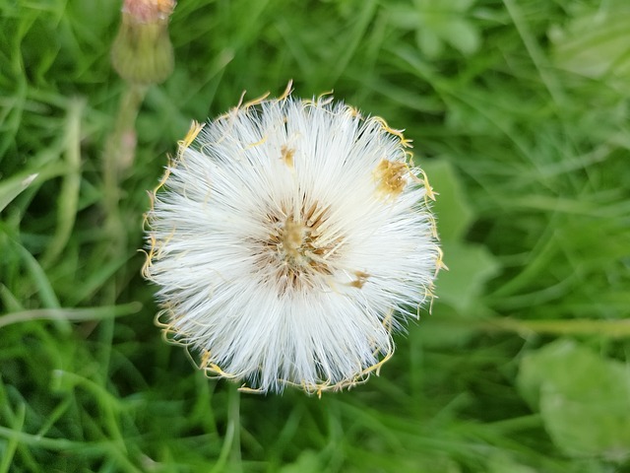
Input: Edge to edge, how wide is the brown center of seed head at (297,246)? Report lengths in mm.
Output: 10 mm
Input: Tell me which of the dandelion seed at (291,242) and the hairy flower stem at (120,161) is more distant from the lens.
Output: the hairy flower stem
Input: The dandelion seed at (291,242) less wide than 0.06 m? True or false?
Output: true
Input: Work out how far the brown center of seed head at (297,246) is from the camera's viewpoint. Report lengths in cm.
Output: 13.4 cm
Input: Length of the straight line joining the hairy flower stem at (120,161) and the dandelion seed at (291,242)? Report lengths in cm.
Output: 4.2 cm
